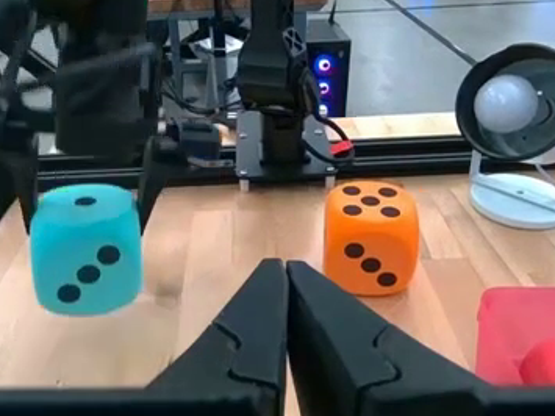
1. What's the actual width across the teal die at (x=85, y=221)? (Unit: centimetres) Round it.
I'd estimate 8 centimetres.
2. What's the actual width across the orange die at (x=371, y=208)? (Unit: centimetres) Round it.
I'd estimate 8 centimetres.
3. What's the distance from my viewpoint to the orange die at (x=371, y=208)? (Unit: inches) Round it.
I'd estimate 18 inches.
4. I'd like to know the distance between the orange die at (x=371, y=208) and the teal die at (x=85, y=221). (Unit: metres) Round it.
Approximately 0.24 metres.
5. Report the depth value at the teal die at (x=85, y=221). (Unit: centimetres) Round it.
37 centimetres.
